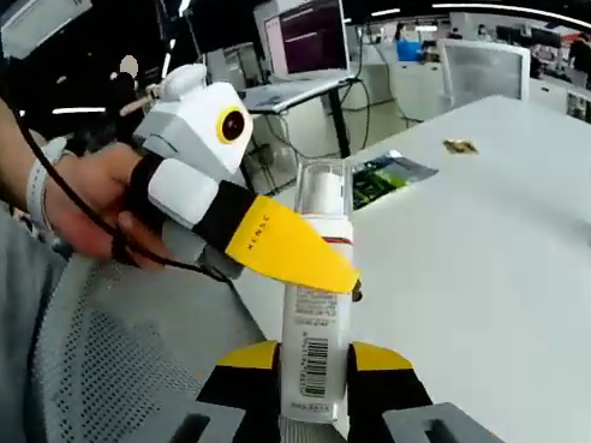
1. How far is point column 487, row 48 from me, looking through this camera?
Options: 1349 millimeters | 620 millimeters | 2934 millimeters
620 millimeters
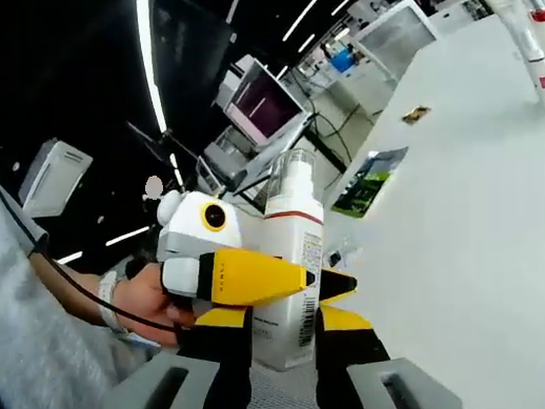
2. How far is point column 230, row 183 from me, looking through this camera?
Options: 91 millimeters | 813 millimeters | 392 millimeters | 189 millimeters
813 millimeters
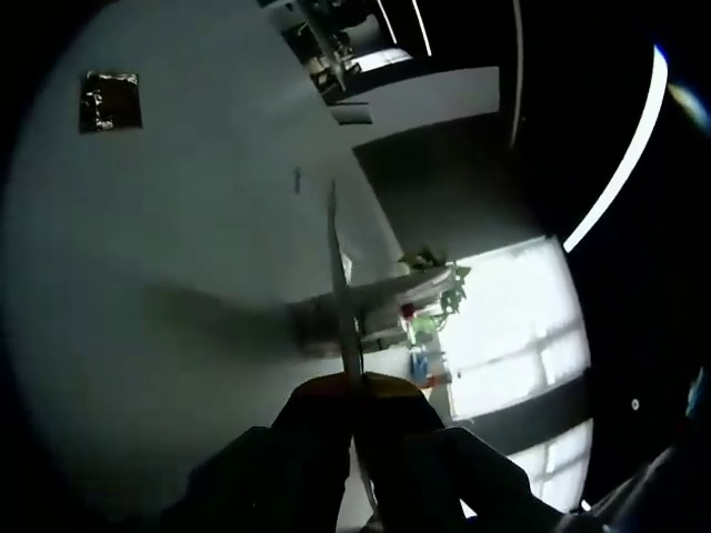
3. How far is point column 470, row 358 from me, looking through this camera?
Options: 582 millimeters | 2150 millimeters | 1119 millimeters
2150 millimeters
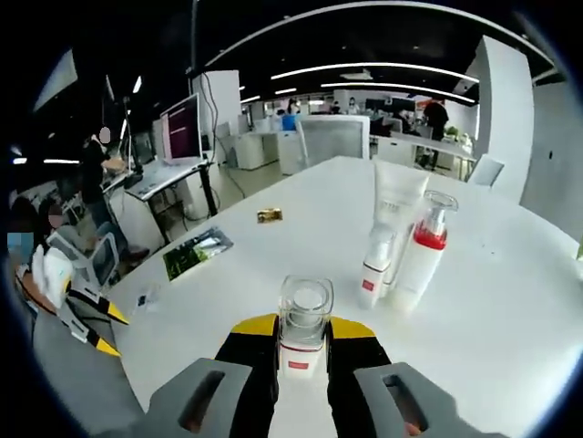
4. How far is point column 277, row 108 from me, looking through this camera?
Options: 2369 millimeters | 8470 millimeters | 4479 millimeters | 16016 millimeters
4479 millimeters
